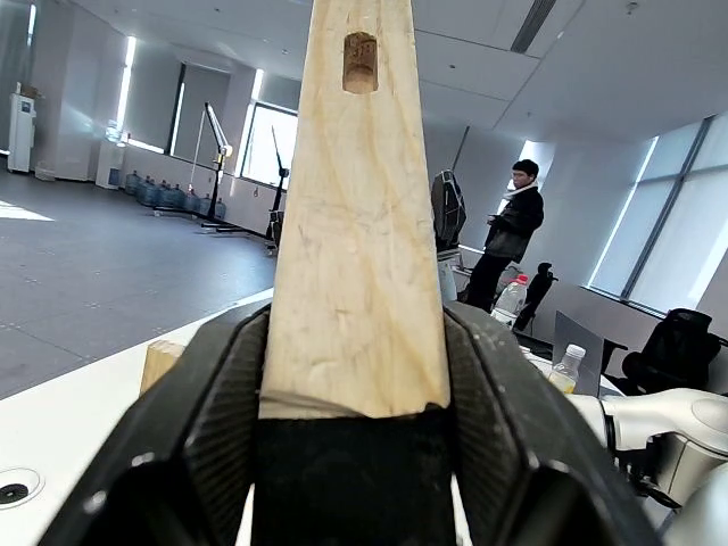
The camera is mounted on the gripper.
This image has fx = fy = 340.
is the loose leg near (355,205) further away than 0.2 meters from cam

No.

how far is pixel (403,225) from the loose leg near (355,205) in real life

0.013 meters.

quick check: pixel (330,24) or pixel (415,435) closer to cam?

Pixel (415,435).

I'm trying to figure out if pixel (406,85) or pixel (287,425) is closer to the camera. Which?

Pixel (287,425).

